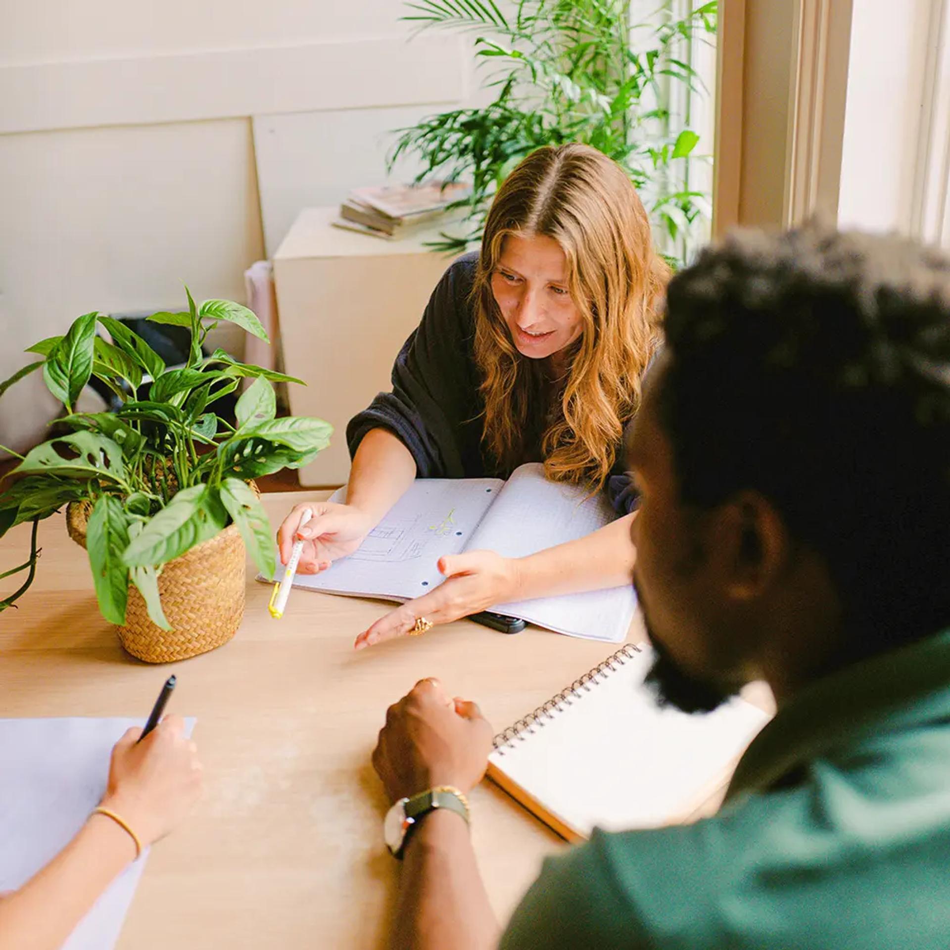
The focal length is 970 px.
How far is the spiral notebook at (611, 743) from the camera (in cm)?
80.9
